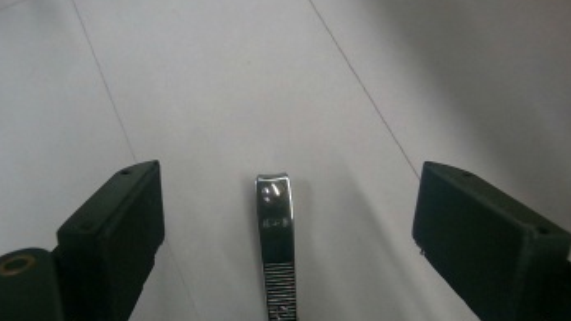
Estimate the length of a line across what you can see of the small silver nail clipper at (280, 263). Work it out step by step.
Physical span ≈ 1.0 cm
Edges: (262, 264), (293, 263)
Apparent span = √((293 − 262)² + (264 − 263)²) = 31 px
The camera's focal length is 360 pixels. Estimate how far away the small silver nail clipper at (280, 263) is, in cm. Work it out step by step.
Distance = focal length × physical span / apparent span = 360 × 1.0 / 31 = 11.6 cm
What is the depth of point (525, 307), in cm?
6.7
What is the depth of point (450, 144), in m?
0.134
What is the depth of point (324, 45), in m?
0.146
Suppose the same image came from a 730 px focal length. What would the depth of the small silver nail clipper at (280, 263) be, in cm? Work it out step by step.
Distance = focal length × physical span / apparent span = 730 × 1.0 / 31 = 23.5 cm
